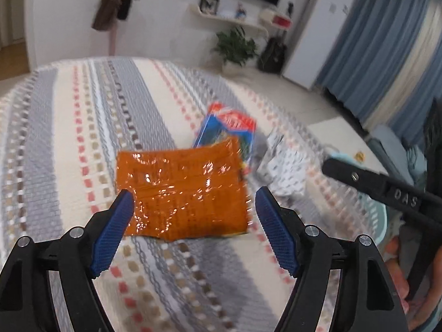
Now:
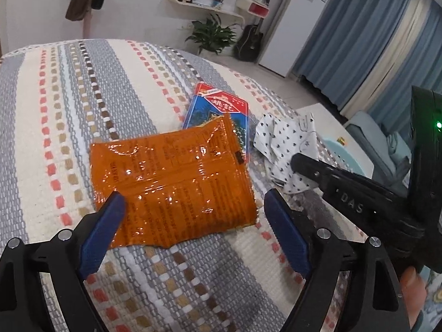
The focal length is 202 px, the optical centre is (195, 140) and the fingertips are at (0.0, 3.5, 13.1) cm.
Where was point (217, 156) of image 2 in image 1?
[222, 172]
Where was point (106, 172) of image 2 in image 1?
[129, 176]
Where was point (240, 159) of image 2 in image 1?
[241, 176]
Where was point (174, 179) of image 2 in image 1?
[184, 187]
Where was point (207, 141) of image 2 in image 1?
[215, 159]
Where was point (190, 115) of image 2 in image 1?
[202, 132]
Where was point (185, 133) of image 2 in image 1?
[197, 151]
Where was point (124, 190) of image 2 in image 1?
[141, 192]
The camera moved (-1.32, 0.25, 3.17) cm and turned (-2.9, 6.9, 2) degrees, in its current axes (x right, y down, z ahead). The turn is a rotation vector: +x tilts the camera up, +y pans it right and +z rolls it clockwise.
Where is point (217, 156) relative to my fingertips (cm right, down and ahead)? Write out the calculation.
In image 1: (222, 172)
Lens distortion: small
Corrected for the turn = (222, 172) rotated by (2.9, -6.9, -2) degrees = (198, 161)
Parallax in x = 198 - 217 = -19 px
Pixels from centre = 198 - 195 = 3 px
Depth = (focal length * move right - pixels from centre * move ahead) / parallax = (202 * (-1.32) - 3 * 3.17) / (-19) = (-266.64 - 9.51) / (-19) = -276.15 / (-19) = 14.5 cm
Right of the camera = (x - centre x) * depth / focal length = (217 - 195) * 14.5 / 202 = 1.6 cm
Down from the camera = (y - centre y) * depth / focal length = (156 - 140) * 14.5 / 202 = 1.1 cm
From the fingertips = (right, down, depth) - fingertips = (1.6, 1.1, 14.5) - (0.0, 3.5, 13.1) = (1.6, -2.4, 1.4) cm
Between the fingers? no
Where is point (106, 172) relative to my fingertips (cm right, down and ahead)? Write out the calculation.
In image 1: (129, 176)
Lens distortion: small
Corrected for the turn = (129, 176) rotated by (2.9, -6.9, -2) degrees = (103, 170)
Parallax in x = 103 - 106 = -3 px, too small to triangulate
Depth by eye ≈ 12.2 cm
Right of the camera ≈ -5.8 cm
Down from the camera ≈ 2.1 cm
From the fingertips = (right, down, depth) - fingertips = (-5.8, 2.1, 12.2) - (0.0, 3.5, 13.1) = (-5.8, -1.4, -0.9) cm
Between the fingers? no
